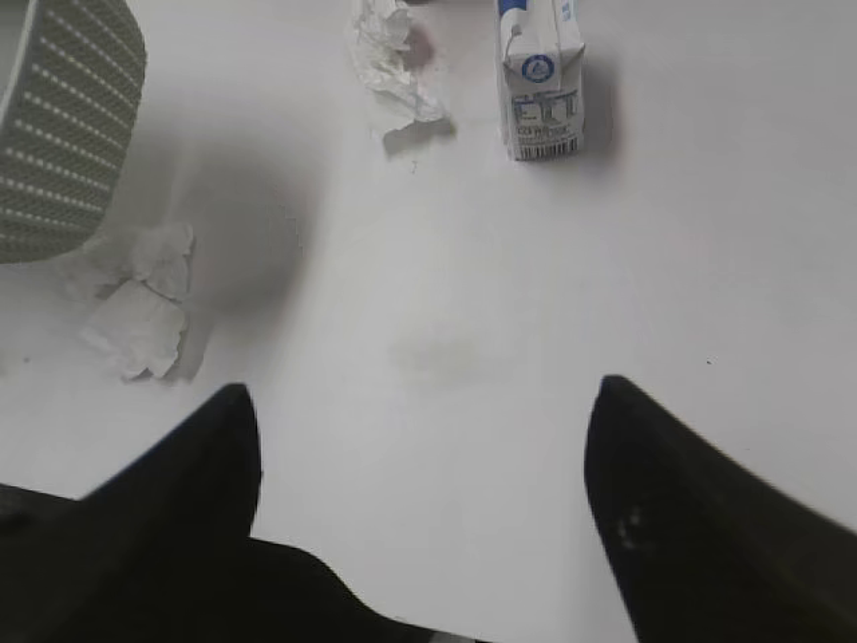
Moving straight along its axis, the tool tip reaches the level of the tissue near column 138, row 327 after 24.9 centimeters.
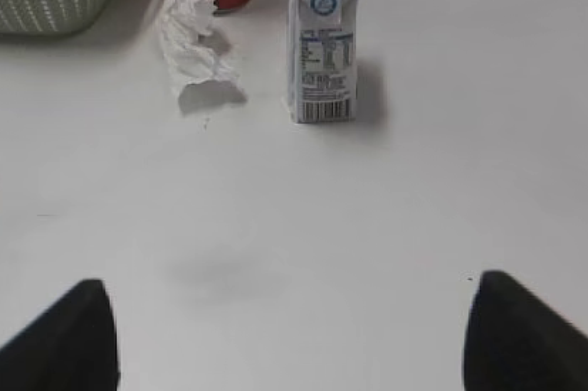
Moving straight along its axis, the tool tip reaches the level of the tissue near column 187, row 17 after 38.3 centimeters.
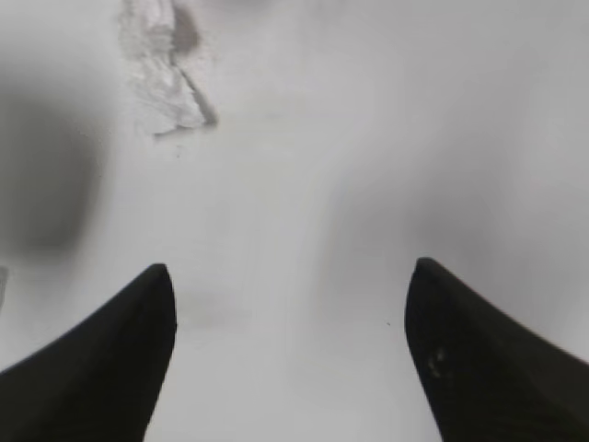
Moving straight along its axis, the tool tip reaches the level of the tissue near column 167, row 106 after 18.3 centimeters.
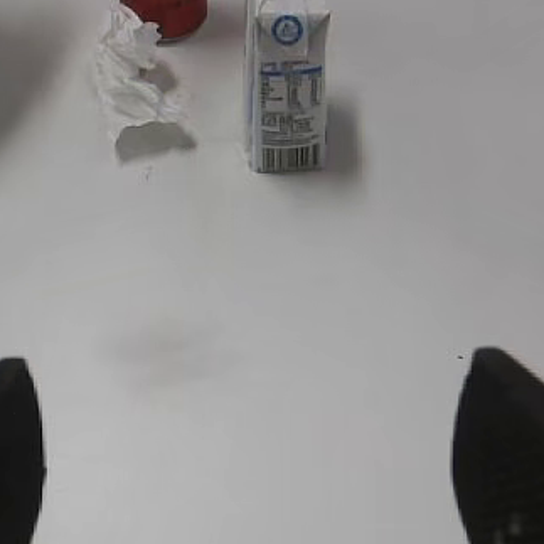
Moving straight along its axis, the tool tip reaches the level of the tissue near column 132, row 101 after 35.6 centimeters.
